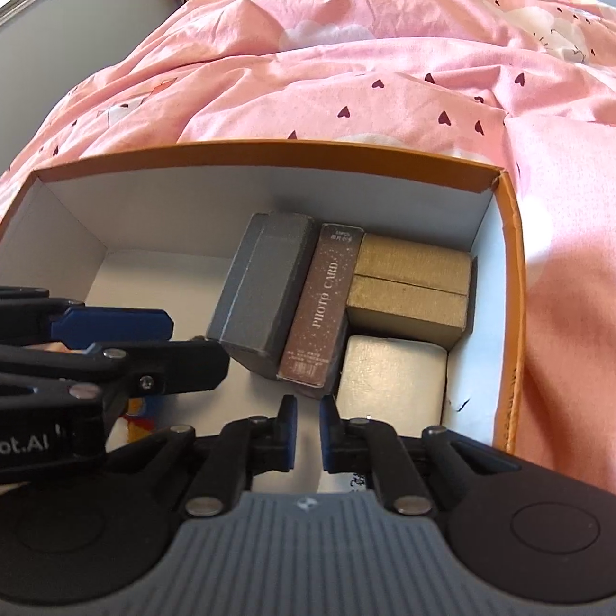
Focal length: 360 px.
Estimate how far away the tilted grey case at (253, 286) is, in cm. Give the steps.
Actual size ≈ 3.7 cm
Opposite edges: (226, 278), (298, 300)
Apparent size = √((298 - 226)² + (300 - 278)²) = 75 px
Distance from the camera = focal length × actual size / apparent size = 360 × 3.7 / 75 = 17.8 cm
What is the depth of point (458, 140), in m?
0.22
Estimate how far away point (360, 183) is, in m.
0.15
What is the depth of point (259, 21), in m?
0.37
